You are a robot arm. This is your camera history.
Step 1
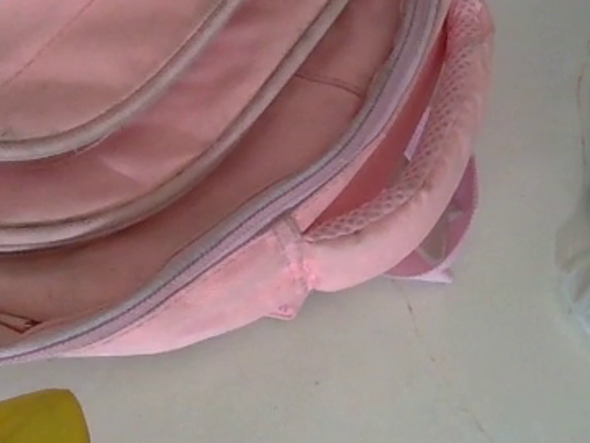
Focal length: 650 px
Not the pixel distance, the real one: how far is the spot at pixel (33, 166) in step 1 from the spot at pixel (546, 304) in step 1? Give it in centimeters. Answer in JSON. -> {"result_cm": 22.5}
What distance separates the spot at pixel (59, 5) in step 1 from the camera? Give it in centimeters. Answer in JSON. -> {"result_cm": 18.8}
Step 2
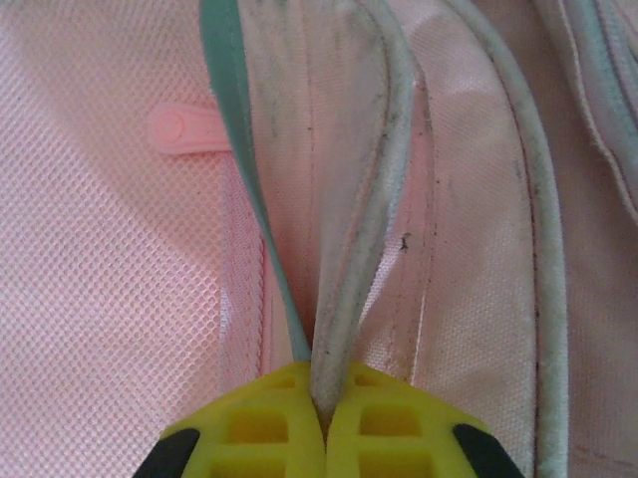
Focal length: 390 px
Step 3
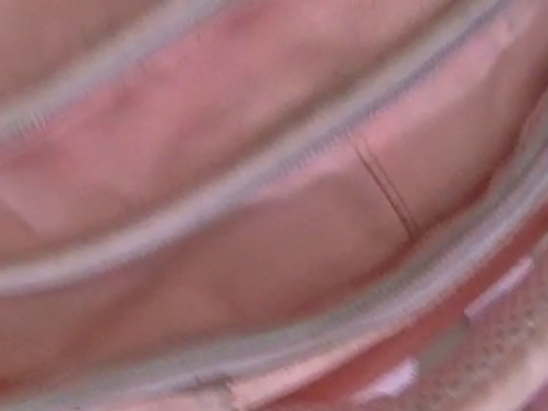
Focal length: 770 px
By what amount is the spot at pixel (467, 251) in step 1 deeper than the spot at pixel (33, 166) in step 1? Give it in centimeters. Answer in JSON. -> {"result_cm": 10.3}
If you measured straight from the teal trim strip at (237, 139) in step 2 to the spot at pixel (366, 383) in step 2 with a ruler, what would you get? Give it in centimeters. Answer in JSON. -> {"result_cm": 7.3}
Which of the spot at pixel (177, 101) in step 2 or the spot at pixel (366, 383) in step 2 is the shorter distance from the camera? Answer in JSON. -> {"result": "spot at pixel (366, 383) in step 2"}
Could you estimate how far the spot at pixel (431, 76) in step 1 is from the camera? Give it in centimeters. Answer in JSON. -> {"result_cm": 23.8}
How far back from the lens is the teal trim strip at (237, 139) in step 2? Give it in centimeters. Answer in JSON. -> {"result_cm": 11.0}
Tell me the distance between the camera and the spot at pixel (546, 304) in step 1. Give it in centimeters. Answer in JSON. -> {"result_cm": 29.4}
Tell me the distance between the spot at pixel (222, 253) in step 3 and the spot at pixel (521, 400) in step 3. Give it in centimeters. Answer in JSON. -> {"result_cm": 7.7}
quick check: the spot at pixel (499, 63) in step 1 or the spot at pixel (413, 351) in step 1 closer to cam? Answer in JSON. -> {"result": "spot at pixel (413, 351) in step 1"}
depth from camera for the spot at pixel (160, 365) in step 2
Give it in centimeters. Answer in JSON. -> {"result_cm": 10.4}
